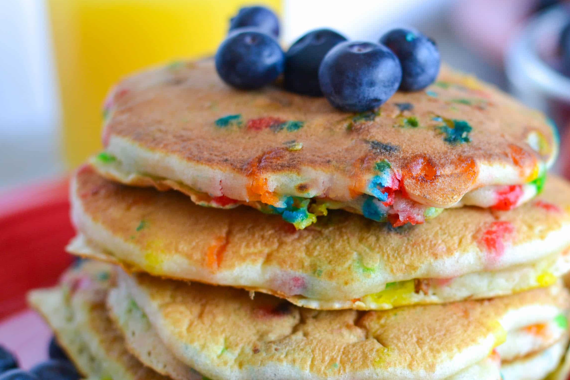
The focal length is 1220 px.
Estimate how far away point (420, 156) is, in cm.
22.6
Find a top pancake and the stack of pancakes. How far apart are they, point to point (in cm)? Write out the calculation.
Top pancake: at (321, 140), depth ≈ 23.3 cm
Stack of pancakes: at (323, 257), depth ≈ 23.0 cm
Gap across the image ≈ 2.2 cm
Depth gap = 23.3 − 23.0 = 0.3 cm
Distance = √(gap across the image² + depth gap²) = √(2.2² + 0.3²) = 2.2 cm
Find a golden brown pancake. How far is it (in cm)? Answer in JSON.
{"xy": [337, 246], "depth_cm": 23.2}
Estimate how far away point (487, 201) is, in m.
0.240
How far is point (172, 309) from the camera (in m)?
0.236
